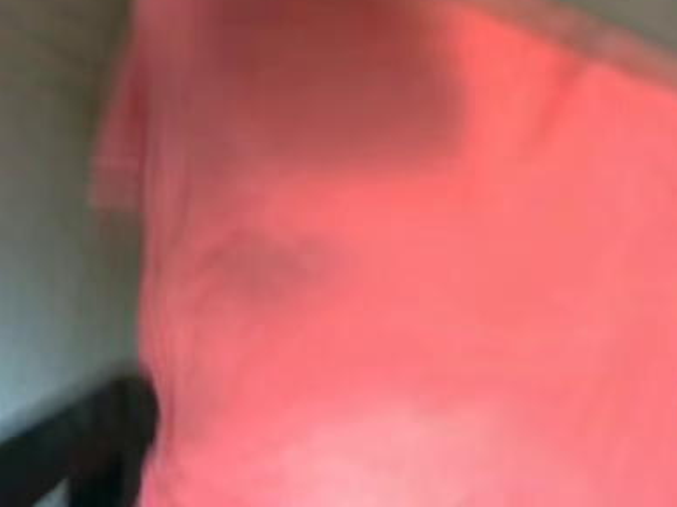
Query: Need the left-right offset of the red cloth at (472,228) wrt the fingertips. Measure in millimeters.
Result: 24 mm to the right
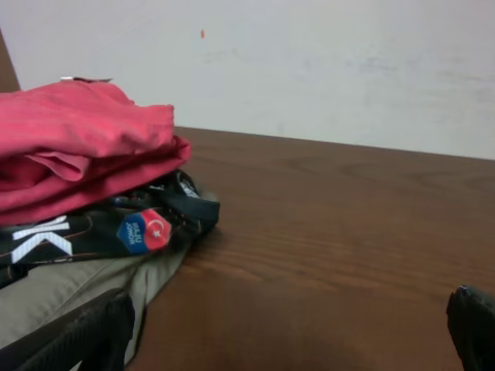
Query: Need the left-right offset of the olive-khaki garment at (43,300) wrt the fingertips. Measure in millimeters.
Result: 160 mm to the left
